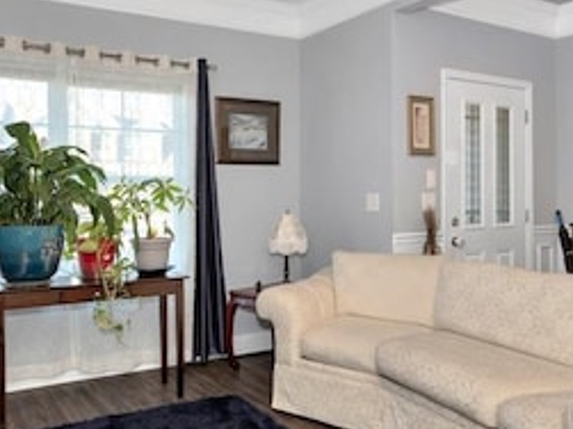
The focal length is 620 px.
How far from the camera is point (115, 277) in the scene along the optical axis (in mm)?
3359

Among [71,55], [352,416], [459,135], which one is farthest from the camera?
[459,135]

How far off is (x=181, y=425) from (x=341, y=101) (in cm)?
249

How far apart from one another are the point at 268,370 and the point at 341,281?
97cm

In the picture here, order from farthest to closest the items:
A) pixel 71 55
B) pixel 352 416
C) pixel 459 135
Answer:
pixel 459 135 > pixel 71 55 > pixel 352 416

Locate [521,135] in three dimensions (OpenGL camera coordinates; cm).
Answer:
(179, 62, -497)

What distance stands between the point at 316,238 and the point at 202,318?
3.54ft

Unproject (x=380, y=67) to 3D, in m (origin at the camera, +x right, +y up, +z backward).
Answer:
(0.61, 0.99, -4.18)

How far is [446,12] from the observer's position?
4.42m

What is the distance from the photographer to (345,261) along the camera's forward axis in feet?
12.2

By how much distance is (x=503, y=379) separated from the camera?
2474 mm

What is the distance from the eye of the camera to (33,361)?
3.73 m

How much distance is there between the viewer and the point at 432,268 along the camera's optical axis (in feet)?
11.5

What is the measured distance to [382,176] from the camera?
165 inches

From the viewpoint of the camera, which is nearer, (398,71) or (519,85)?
(398,71)

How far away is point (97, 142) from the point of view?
387 centimetres

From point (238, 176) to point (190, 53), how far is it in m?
0.95

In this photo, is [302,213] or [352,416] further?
[302,213]

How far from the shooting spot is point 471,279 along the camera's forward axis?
3200 millimetres

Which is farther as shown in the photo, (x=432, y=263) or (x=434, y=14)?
(x=434, y=14)

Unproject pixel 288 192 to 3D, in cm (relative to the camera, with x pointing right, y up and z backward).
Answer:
(0, 17, -484)

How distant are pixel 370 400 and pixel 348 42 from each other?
2.53 meters

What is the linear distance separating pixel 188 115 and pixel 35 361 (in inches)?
74.0
